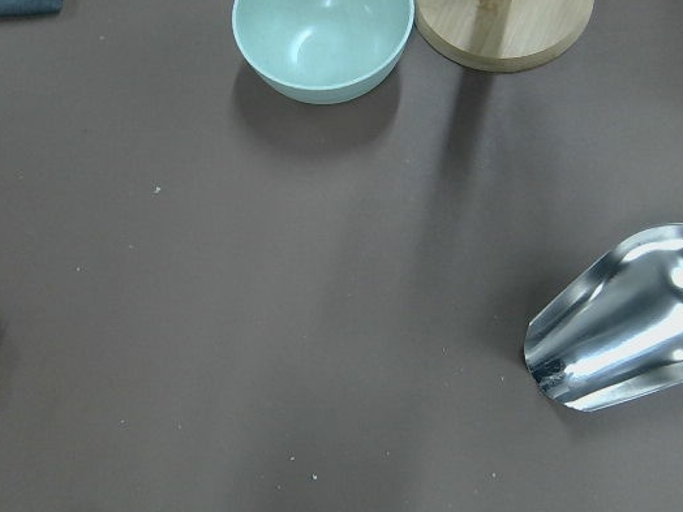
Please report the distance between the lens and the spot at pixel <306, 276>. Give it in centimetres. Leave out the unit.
44.6

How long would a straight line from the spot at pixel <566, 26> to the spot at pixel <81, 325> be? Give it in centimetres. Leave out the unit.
44.0

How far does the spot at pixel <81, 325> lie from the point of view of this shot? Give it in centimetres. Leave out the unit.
45.1

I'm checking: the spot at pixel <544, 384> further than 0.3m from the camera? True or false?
true

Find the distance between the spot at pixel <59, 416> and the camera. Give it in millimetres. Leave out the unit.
431

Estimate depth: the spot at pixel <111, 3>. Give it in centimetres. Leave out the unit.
54.0

